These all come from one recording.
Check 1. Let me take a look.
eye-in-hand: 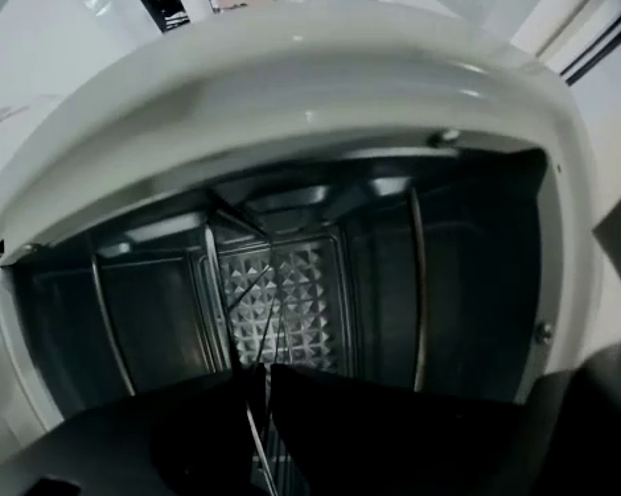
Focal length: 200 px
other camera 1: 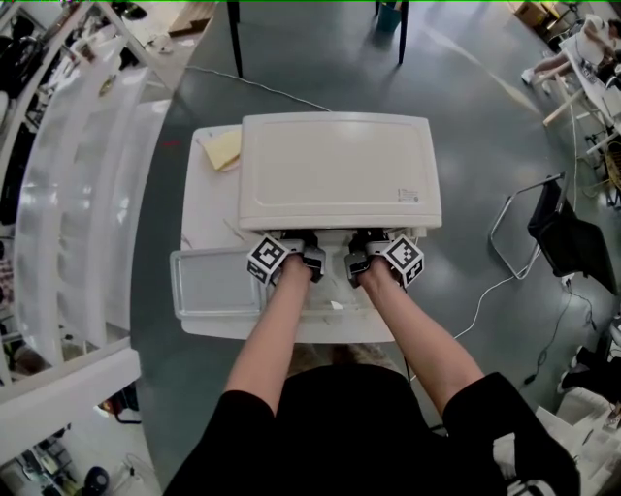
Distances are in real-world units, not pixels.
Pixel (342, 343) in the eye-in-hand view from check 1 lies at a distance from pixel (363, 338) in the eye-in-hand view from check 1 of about 3.5 cm.
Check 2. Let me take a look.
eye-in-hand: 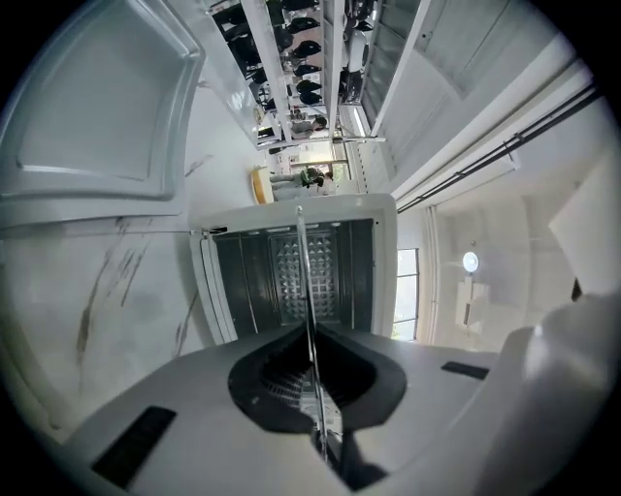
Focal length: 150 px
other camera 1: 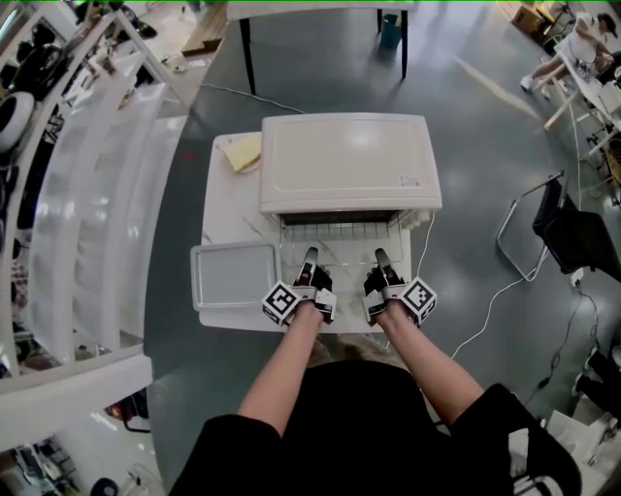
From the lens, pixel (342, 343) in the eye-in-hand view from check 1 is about 29.3 cm away.
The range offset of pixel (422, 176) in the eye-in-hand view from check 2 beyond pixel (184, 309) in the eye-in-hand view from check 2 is 161.0 cm.
